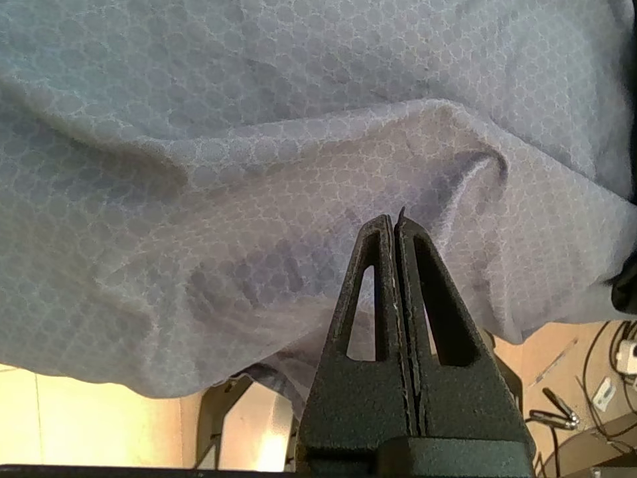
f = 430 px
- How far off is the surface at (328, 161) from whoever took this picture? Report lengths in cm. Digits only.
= 15.9
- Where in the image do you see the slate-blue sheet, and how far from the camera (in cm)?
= (194, 166), 13.3 cm
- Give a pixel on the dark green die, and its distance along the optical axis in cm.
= Dark green die not visible.
